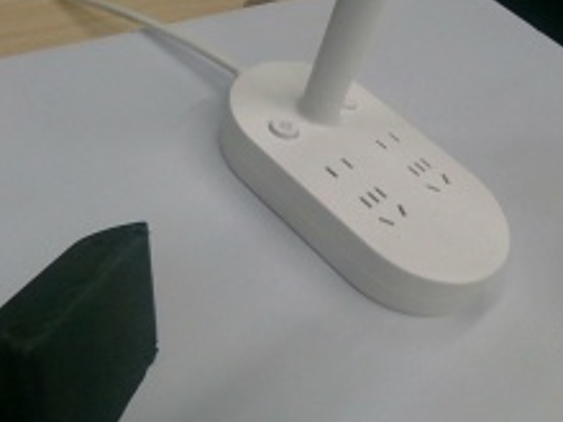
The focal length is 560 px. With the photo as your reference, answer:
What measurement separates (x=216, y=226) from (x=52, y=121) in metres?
0.106

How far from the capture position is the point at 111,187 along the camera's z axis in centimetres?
28.1

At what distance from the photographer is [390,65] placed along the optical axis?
430mm

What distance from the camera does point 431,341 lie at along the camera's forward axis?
0.267m

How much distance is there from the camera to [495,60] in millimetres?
485

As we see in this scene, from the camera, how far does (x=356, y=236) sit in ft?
0.851

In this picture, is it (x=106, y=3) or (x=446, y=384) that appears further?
(x=106, y=3)

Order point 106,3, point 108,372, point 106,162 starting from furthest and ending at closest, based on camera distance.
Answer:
point 106,3
point 106,162
point 108,372

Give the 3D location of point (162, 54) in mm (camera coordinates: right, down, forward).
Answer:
(-76, -100, 363)

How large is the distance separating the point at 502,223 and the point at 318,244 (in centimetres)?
10.1

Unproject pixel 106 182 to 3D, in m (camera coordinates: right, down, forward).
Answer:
(-0.087, -0.014, 0.282)

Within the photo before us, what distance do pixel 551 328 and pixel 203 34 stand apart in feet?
0.958

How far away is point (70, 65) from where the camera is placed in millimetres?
334

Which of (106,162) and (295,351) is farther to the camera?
(106,162)

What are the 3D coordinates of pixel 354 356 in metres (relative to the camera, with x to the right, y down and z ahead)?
(0.033, 0.067, 0.251)

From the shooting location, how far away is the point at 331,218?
0.874 feet

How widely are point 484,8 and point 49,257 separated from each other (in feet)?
1.597

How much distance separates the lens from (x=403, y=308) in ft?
0.883

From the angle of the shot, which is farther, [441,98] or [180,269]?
[441,98]

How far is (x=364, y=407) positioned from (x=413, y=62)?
298 mm

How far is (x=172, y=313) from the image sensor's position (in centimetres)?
24.3

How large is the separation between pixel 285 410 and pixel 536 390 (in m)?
0.129

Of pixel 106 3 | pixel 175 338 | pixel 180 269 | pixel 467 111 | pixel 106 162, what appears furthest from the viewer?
pixel 467 111
